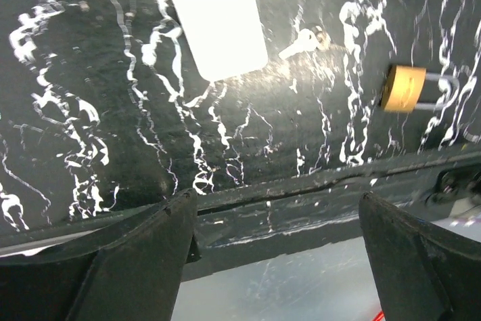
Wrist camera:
Prompt: If this photo were printed on thin paper and viewed through the back against a light, would the padlock located at column 407, row 77 appear to the right or left of the small silver key located at column 305, row 43?
Response: left

Prompt: In a horizontally flipped copy of this image, which side of the small silver key located at column 305, row 43 would the padlock located at column 407, row 77 be on, right or left?
Response: left

